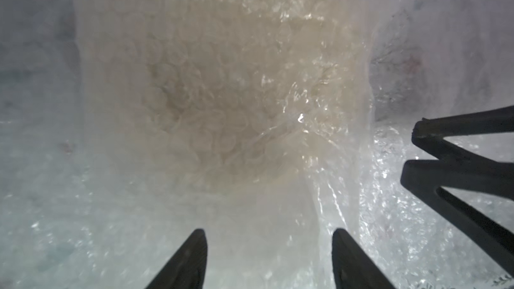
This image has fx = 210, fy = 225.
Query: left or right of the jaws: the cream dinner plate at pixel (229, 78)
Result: Left.
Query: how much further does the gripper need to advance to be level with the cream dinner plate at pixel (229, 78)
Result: 0.055 metres.
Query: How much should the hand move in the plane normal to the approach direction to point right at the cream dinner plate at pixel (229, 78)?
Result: Left 0.026 metres and up 0.053 metres.
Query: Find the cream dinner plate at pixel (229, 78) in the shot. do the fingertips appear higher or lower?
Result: Lower.
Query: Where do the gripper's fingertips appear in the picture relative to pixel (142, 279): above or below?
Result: Above.
